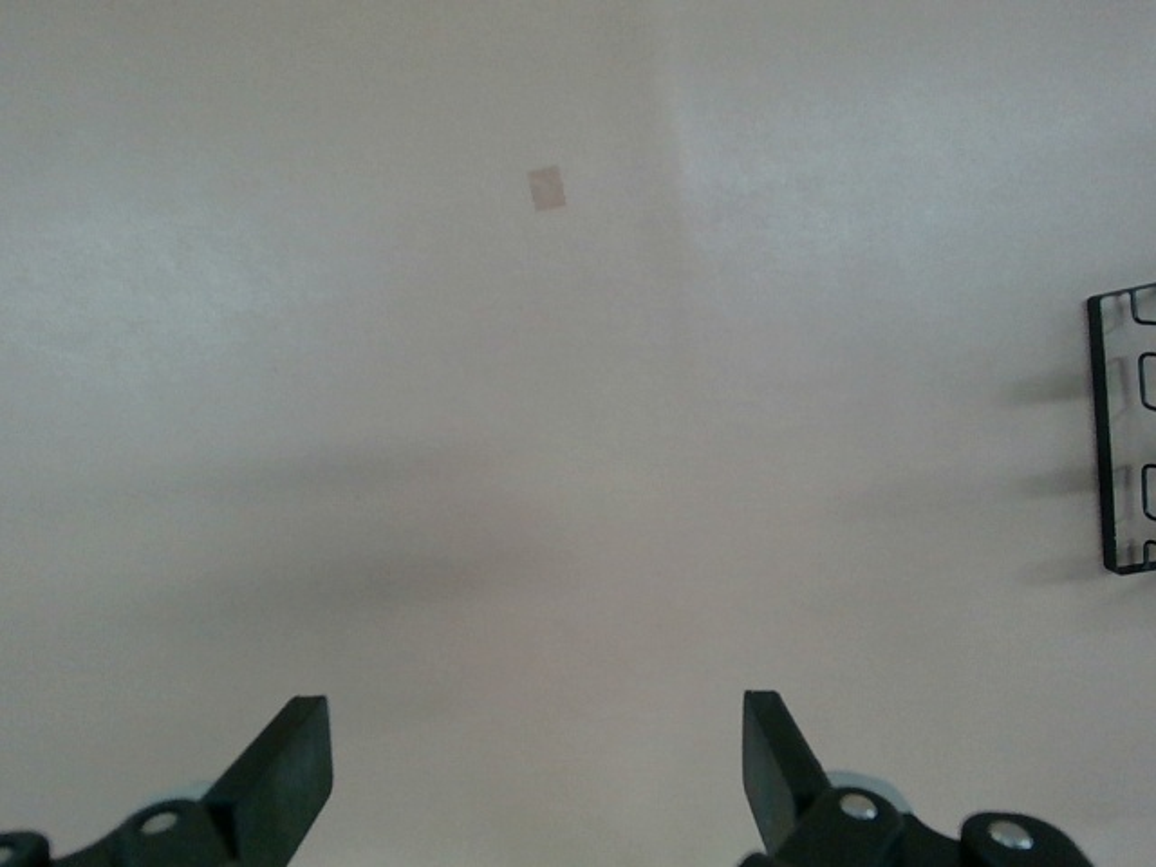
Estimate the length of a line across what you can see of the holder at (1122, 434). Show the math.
Real span ≈ 22.7 cm
Edge pixels: (1120, 291), (1120, 573)
Span in the image = 573 − 291 = 282 px
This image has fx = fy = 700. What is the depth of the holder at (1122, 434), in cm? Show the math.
Depth = focal length × real span ÷ span in the image = 700 × 22.7 ÷ 282 = 56.3 cm
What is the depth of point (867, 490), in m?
0.559
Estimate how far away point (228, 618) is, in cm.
58.5
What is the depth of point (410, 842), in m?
0.620
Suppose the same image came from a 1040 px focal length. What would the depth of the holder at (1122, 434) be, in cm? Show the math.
Depth = focal length × real span ÷ span in the image = 1040 × 22.7 ÷ 282 = 83.7 cm
